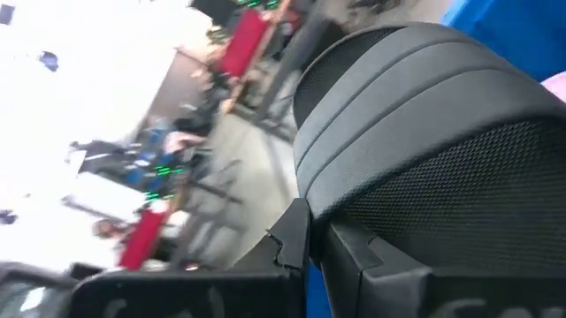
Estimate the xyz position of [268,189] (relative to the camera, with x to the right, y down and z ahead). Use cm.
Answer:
(-18.9, 30.9, 320.5)

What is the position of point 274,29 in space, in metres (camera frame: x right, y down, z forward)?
(-0.092, -1.132, 2.443)

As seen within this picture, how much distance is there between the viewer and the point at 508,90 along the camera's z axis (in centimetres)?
8.4

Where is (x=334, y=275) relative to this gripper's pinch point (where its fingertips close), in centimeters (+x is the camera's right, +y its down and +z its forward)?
(0.3, 1.1, -3.3)

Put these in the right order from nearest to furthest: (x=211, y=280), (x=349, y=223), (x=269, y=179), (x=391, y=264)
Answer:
1. (x=211, y=280)
2. (x=391, y=264)
3. (x=349, y=223)
4. (x=269, y=179)

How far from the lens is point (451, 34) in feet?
0.341

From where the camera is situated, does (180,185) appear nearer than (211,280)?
No

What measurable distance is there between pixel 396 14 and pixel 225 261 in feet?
10.101

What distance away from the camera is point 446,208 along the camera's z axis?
124 mm

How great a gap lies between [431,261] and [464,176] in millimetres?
39

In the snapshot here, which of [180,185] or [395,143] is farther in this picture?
[180,185]

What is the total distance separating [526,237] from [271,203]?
2908 millimetres

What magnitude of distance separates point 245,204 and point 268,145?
32.71 inches

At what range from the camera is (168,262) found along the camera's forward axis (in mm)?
3354

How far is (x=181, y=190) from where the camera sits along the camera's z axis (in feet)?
10.389

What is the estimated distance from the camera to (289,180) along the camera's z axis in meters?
2.841

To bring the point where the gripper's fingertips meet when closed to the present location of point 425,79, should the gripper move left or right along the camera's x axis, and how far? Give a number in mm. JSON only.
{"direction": "right", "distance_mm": 36}

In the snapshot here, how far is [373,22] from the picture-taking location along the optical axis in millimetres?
2698

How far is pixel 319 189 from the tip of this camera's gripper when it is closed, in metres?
0.013

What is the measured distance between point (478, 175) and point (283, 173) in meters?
2.920

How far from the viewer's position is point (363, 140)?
0.326ft

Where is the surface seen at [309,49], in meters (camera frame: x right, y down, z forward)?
(0.200, -0.943, 2.409)

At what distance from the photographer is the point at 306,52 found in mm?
2436

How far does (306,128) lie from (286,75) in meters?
2.670

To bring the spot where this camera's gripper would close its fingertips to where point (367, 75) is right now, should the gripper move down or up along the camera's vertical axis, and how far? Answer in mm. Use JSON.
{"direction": "up", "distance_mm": 52}

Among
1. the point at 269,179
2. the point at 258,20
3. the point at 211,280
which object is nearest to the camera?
the point at 211,280

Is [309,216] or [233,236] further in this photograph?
[233,236]
